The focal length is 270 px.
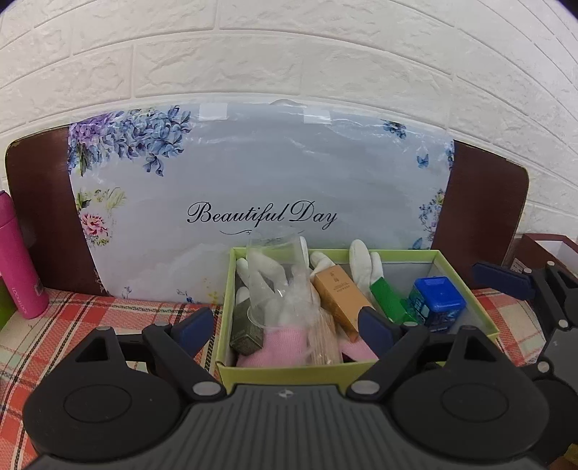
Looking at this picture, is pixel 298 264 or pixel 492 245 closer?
pixel 298 264

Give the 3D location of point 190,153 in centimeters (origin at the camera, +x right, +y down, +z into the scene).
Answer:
(-10.0, -9.5, 25.8)

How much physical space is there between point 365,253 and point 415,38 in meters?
0.280

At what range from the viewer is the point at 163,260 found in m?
0.320

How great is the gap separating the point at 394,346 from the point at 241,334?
175 mm

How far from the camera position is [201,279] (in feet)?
1.121

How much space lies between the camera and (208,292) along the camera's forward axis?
1.158ft

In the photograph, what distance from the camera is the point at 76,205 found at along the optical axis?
0.266 m

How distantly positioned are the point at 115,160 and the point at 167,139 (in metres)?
0.070

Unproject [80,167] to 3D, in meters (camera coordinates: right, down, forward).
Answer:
(-0.246, -0.092, 0.242)

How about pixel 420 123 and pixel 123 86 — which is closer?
pixel 123 86

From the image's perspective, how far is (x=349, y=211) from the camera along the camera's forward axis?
1.014 ft

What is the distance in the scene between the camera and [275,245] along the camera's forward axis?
1.044ft

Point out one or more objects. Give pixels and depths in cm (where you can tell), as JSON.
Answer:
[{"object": "checked cloth", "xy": [72, 325], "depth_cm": 27.3}, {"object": "brick wall", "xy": [289, 54], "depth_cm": 23.6}, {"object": "dark bottle", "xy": [247, 332], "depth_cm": 23.1}, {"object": "blue container", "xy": [438, 302], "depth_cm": 25.7}, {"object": "box", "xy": [289, 370], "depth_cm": 18.1}, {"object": "brown board", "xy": [39, 216]}]

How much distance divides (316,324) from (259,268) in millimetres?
97

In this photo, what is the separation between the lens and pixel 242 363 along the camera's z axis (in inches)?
8.83

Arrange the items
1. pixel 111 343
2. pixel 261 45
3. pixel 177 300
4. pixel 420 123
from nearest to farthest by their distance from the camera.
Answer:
pixel 111 343 → pixel 261 45 → pixel 420 123 → pixel 177 300

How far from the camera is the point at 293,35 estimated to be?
0.225 meters
